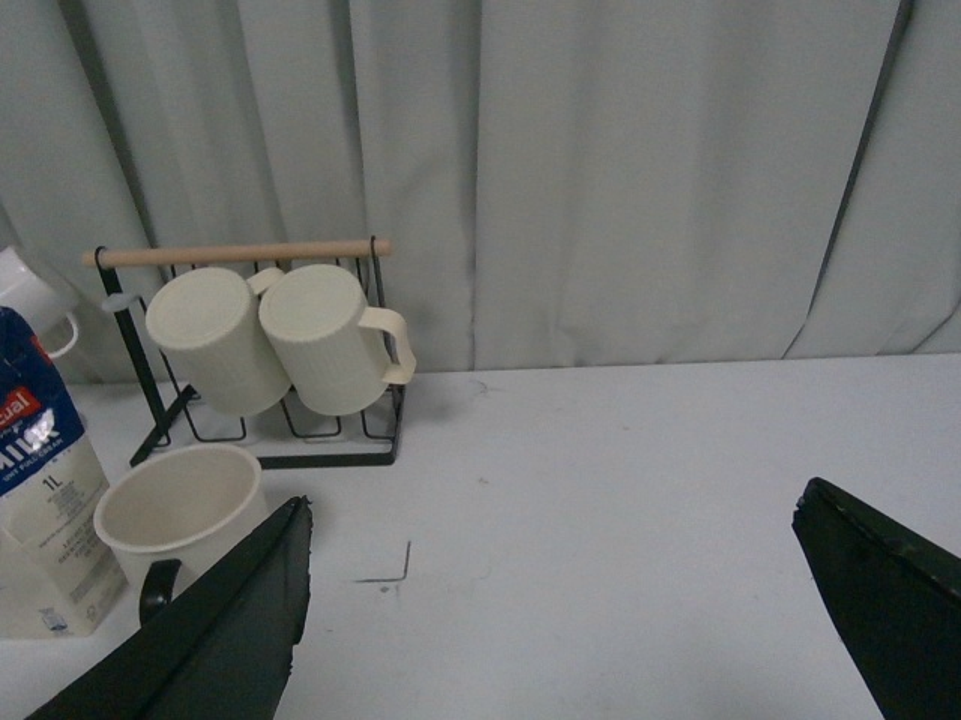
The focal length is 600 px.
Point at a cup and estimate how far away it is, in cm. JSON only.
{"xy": [325, 333], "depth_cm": 40.8}
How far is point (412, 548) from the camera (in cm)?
43.1
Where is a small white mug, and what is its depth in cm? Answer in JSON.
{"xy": [185, 506], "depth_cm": 41.2}
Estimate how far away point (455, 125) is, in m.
0.478
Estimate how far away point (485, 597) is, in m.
0.393
